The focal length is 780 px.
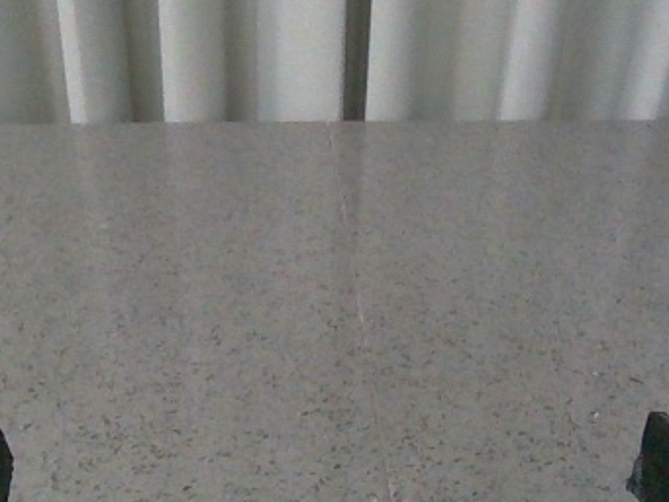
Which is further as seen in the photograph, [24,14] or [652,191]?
[24,14]

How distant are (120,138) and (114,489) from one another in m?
0.392

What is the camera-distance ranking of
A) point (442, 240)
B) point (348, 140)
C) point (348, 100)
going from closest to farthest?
point (442, 240) → point (348, 140) → point (348, 100)

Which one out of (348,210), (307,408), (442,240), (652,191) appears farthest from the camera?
(652,191)

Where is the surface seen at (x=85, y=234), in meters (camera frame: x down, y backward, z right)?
(-0.011, -0.482, -0.158)

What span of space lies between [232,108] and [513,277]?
0.347m

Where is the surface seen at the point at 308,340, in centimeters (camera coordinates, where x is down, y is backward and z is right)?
(4.5, -39.5, -1.4)

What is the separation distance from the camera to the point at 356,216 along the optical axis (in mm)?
518

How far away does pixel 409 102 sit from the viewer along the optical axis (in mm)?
692

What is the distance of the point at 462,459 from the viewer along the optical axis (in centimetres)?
32.6

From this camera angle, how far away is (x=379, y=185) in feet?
1.851

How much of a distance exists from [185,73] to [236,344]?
350 millimetres

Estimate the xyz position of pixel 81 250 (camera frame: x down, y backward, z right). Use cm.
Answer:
(-0.1, -46.6, -15.6)

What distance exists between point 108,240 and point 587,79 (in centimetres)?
45.4

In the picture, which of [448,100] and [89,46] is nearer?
[89,46]

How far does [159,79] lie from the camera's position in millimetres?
685

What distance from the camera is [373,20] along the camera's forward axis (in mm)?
660

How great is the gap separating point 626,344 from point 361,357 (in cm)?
13.3

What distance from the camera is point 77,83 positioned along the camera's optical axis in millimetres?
666

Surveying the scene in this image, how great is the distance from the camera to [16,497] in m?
0.291

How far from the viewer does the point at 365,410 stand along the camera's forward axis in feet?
1.148

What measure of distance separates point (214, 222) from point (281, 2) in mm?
243

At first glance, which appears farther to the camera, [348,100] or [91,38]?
[348,100]
